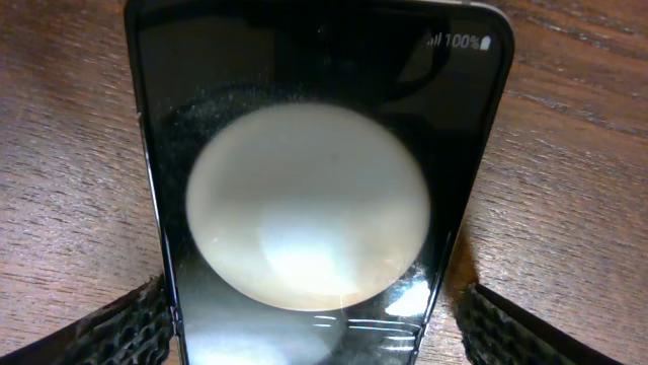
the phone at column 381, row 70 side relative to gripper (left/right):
Right
